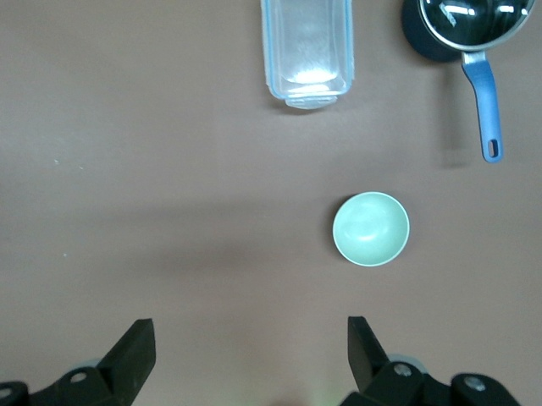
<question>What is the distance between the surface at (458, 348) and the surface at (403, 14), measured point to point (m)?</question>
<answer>0.65m.</answer>
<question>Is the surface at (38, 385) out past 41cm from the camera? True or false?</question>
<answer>True.</answer>
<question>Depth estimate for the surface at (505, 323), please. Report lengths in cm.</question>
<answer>66cm.</answer>
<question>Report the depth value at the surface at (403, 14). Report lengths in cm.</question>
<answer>56cm.</answer>
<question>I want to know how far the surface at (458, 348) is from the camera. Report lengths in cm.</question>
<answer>67cm.</answer>
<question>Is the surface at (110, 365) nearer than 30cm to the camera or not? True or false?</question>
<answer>True.</answer>
